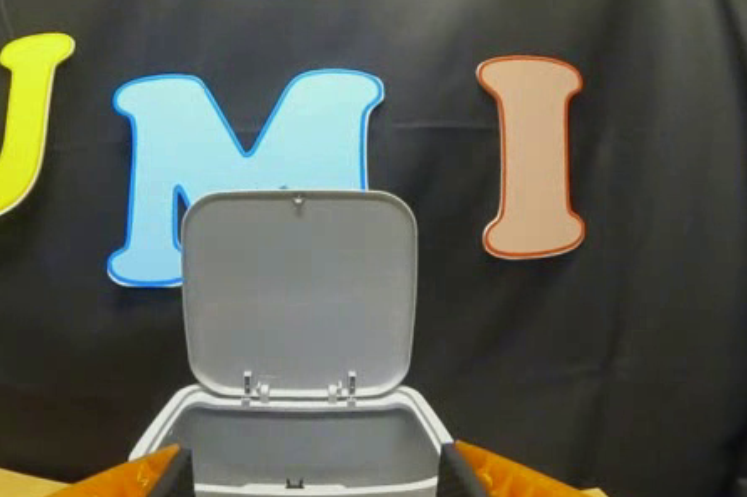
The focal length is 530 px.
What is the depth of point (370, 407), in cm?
43.4
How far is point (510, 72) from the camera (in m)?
0.647
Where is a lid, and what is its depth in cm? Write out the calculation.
Location: (300, 253)
Edges: (181, 294), (414, 294)
Apparent size = 414 - 181 = 233 px
True size ~ 19.2 cm
Depth = focal length * true size / apparent size = 530 * 19.2 / 233 = 43.7 cm
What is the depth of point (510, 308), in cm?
67.0
